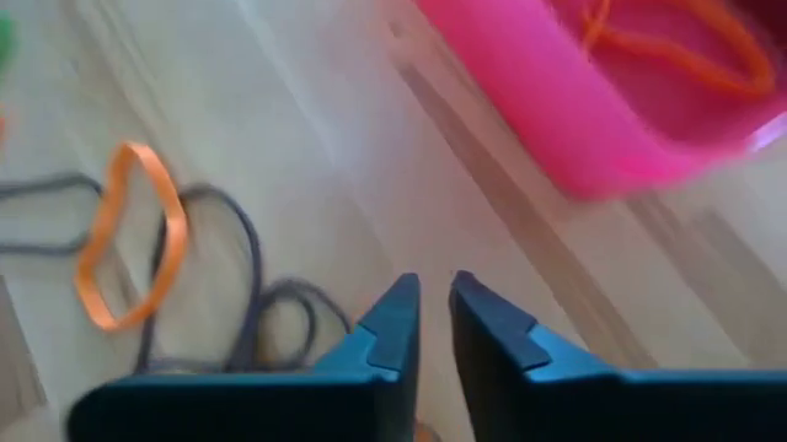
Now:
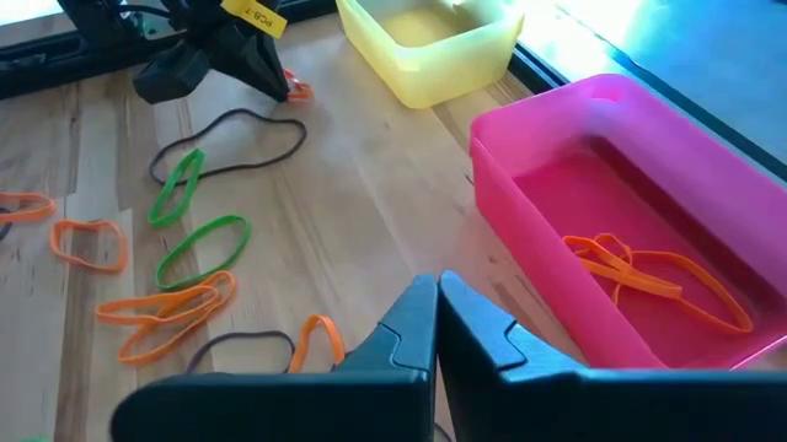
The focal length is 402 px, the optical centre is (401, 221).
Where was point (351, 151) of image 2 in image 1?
out of view
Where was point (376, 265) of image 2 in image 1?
[218, 59]
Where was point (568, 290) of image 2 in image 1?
[501, 44]
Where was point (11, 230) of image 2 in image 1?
out of view
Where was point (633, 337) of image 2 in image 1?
[606, 95]
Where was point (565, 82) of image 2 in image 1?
out of view
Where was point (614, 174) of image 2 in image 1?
out of view
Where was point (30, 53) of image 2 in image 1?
out of view
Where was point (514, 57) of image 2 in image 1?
out of view
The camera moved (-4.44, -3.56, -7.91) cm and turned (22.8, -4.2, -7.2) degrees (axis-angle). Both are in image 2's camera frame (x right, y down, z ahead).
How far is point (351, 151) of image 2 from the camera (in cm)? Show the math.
In image 1: out of view, so can't triangulate
Depth by eye ≈ 33.9 cm
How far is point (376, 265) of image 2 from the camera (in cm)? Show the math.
In image 1: (218, 59)
Lens distortion: small
With the camera's turn undone = (218, 59) rotated by (-22.8, 4.2, 7.2) degrees = (275, 211)
Shift in x = 275 - 376 = -101 px
Pixels from centre = 275 - 401 = -126 px
Depth = (focal length × move right - pixels from centre × move ahead) / shift = (402 × (-4.44) - (-126) × (-7.91)) / (-101) = (-1784.88 - 996.66) / (-101) = -2781.54 / (-101) = 27.5 cm
